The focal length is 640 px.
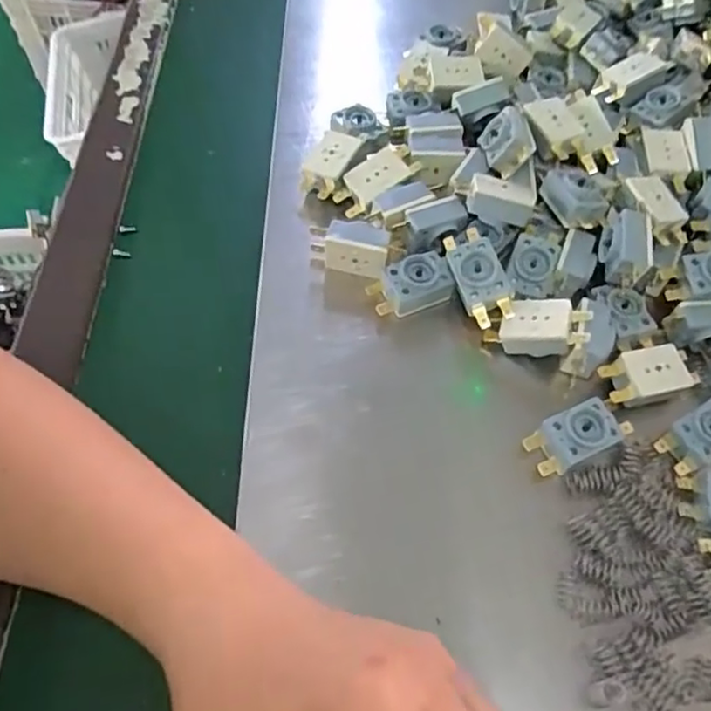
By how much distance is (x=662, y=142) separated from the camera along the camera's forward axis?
0.403 m

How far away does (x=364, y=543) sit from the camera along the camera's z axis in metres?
0.311

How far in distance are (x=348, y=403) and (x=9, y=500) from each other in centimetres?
16.1

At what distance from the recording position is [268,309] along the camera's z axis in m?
0.384

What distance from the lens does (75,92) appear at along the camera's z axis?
138.8cm

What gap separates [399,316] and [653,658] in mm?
214

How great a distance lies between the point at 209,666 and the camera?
21.5 cm

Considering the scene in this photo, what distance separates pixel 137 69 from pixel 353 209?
0.253 m

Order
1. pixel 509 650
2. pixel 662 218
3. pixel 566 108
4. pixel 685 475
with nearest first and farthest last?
1. pixel 509 650
2. pixel 685 475
3. pixel 662 218
4. pixel 566 108

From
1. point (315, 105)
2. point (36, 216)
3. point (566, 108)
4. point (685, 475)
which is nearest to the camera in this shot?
point (685, 475)

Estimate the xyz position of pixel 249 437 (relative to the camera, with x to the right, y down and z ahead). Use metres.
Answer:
(-0.055, 0.043, 0.337)

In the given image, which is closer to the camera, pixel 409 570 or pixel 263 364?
pixel 409 570

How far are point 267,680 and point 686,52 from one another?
1.569 feet

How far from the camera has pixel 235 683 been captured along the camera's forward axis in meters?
0.206

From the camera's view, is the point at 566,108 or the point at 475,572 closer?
the point at 475,572

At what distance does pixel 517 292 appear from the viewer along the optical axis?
371 millimetres

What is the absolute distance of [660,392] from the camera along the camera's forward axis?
33.4 centimetres

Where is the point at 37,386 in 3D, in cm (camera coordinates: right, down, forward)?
(-14.6, 1.4, 30.7)

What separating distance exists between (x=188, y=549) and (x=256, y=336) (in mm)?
153

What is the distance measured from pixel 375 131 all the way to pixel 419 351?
0.165m

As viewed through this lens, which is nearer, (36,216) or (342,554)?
(342,554)

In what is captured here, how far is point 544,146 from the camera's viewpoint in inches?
15.57

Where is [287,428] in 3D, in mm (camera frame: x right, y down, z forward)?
(-35, 38, 338)
